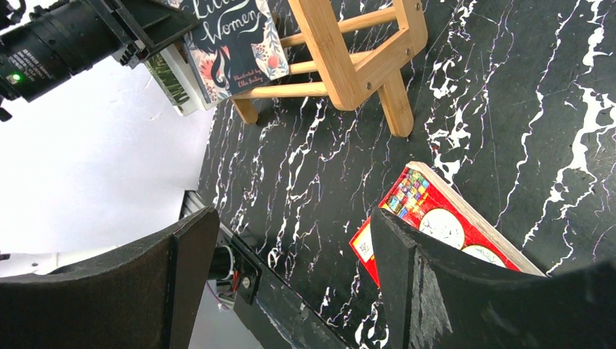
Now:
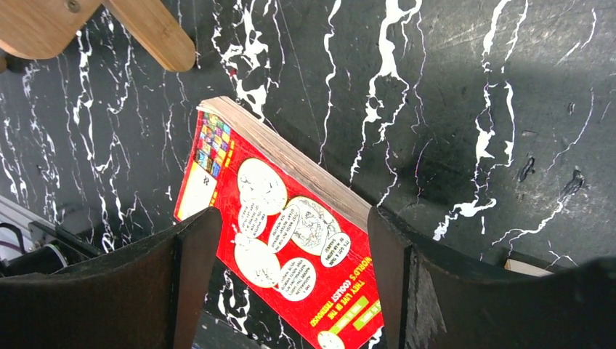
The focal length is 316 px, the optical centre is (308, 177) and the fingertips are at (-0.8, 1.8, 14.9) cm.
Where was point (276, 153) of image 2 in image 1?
[462, 209]
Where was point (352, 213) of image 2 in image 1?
[524, 268]
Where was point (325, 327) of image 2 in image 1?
out of view
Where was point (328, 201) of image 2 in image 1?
[505, 253]
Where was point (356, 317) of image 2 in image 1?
out of view
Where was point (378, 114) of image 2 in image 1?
[561, 196]
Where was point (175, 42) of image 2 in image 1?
[404, 117]
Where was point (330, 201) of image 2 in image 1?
[506, 254]
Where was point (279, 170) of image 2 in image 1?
[464, 220]
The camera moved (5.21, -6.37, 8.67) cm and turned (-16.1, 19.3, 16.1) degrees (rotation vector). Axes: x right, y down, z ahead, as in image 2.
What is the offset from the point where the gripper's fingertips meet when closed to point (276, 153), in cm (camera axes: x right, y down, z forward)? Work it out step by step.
In image 1: (462, 209)
Lens distortion: small
With the camera's turn undone = (462, 209) rotated by (16.1, -19.3, -16.1) degrees = (338, 94)
Shift in x = 338 - 276 = 62 px
Pixels from centre = 338 - 308 = 30 px
Depth = (focal length · move right - pixels from centre · move ahead) / shift = (316 · 5.21 - 30 · 8.67) / 62 = (1646.36 - 260.1) / 62 = 1386.26 / 62 = 22.4 cm
Right of the camera = (x - centre x) · depth / focal length = (276 - 308) · 22.4 / 316 = -2.3 cm
Down from the camera = (y - centre y) · depth / focal length = (153 - 177) · 22.4 / 316 = -1.7 cm
From the fingertips = (right, down, depth) - fingertips = (-2.3, -1.7, 22.4) - (-0.8, 1.8, 14.9) = (-1.5, -3.5, 7.5) cm
Between the fingers? no
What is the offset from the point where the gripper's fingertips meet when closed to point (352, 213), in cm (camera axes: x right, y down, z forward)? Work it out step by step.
In image 1: (524, 268)
Lens distortion: small
With the camera's turn undone = (524, 268) rotated by (16.1, -19.3, -16.1) degrees = (394, 131)
Shift in y = 131 - 213 = -82 px
Pixels from centre = 131 - 177 = -46 px
Depth = (focal length · move down - pixels from centre · move ahead) / shift = (316 · (-6.37) - (-46) · 8.67) / (-82) = (-2012.92 - (-398.82)) / (-82) = -1614.1 / (-82) = 19.7 cm
Right of the camera = (x - centre x) · depth / focal length = (352 - 308) · 19.7 / 316 = 2.7 cm
Down from the camera = (y - centre y) · depth / focal length = (213 - 177) · 19.7 / 316 = 2.2 cm
From the fingertips = (right, down, depth) - fingertips = (2.7, 2.2, 19.7) - (-0.8, 1.8, 14.9) = (3.5, 0.4, 4.8) cm
Between the fingers? no
